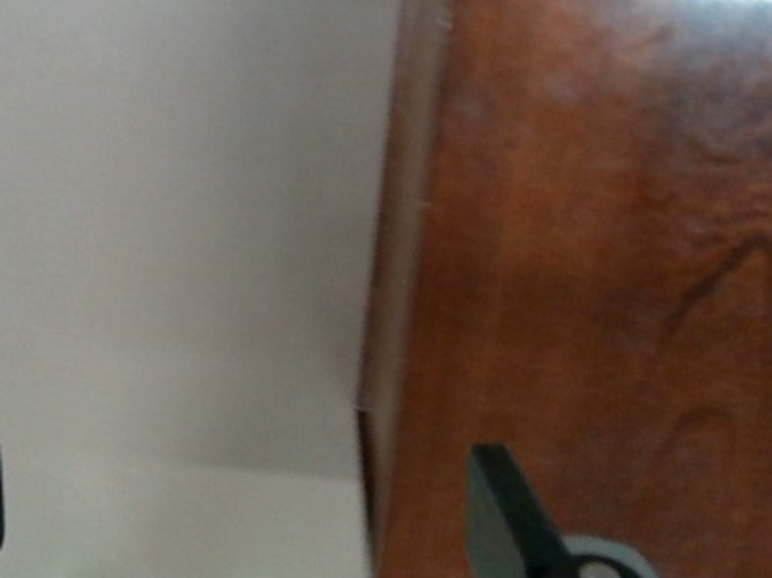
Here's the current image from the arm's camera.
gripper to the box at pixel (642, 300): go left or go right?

right

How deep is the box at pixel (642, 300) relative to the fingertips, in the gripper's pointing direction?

0.209 meters from the fingertips.

